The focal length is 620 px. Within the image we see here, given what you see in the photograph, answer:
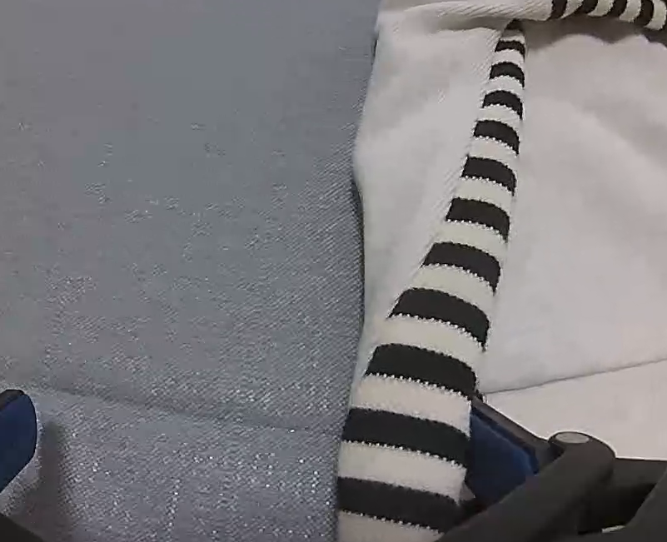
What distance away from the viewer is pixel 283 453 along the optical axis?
6.89 inches

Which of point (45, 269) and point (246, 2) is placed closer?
point (45, 269)

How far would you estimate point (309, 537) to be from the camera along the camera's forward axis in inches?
6.49

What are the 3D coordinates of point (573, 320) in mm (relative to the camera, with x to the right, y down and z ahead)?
(73, 15, 179)

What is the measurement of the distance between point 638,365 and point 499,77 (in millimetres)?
106

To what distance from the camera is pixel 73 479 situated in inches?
6.57

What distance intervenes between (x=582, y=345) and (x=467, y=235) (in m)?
0.050

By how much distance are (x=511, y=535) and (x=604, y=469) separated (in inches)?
1.09

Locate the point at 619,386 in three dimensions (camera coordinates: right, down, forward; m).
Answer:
(0.088, 0.035, 0.174)

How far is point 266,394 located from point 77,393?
0.191 ft

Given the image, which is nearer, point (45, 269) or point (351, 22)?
point (45, 269)

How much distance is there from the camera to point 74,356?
0.183m

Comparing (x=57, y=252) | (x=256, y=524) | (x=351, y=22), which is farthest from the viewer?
(x=351, y=22)

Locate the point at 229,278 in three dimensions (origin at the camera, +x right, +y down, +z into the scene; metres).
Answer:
(-0.033, 0.002, 0.197)

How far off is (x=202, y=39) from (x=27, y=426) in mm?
175

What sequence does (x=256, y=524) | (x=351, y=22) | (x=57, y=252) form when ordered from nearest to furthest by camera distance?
(x=256, y=524), (x=57, y=252), (x=351, y=22)

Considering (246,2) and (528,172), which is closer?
(528,172)

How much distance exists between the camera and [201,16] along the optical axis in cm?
24.8

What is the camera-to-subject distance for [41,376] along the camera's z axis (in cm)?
18.0

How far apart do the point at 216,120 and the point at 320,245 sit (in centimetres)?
6.4

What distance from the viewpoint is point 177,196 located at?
0.210 metres

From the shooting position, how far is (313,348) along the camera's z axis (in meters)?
0.189

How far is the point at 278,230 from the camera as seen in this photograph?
20.5 centimetres
